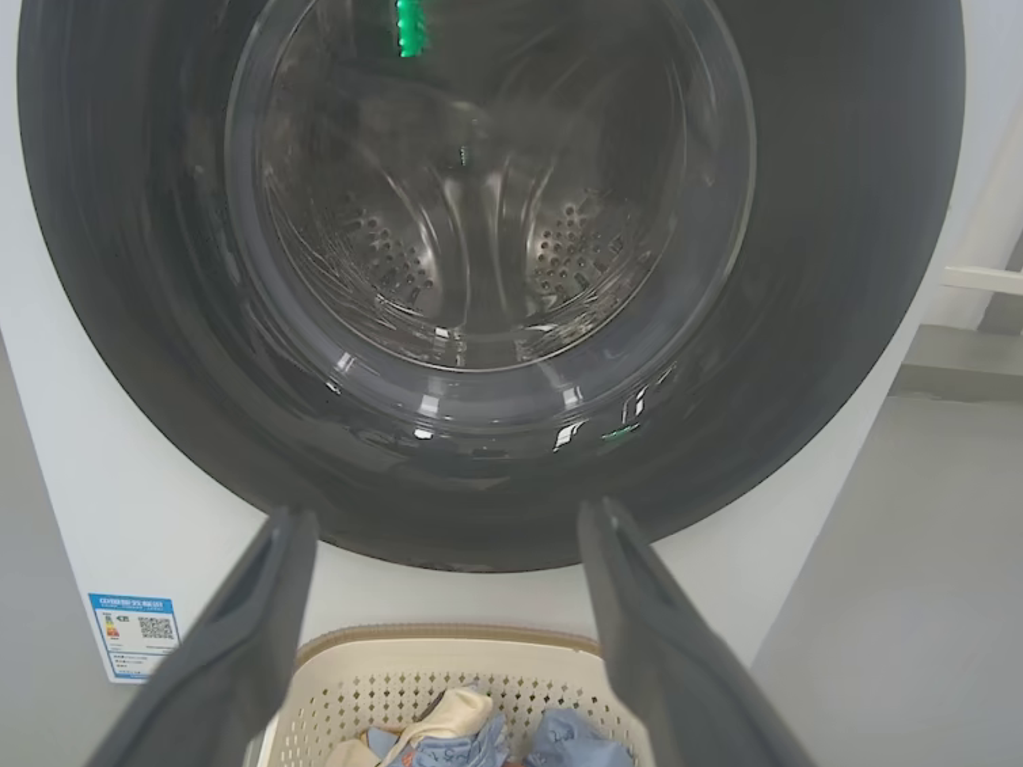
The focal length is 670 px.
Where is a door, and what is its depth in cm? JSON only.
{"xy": [141, 239], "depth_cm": 35.5}
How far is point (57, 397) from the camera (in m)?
0.42
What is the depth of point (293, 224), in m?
0.40
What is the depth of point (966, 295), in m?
1.35
